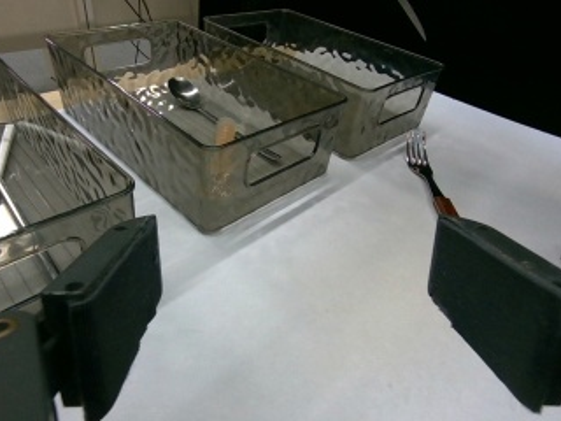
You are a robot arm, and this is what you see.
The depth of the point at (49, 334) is 6.3 centimeters.
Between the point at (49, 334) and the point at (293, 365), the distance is 17.2 centimeters.
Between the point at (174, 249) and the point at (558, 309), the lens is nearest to the point at (558, 309).
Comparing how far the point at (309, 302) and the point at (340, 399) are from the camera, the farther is the point at (309, 302).
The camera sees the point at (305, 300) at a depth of 25.2 centimeters.
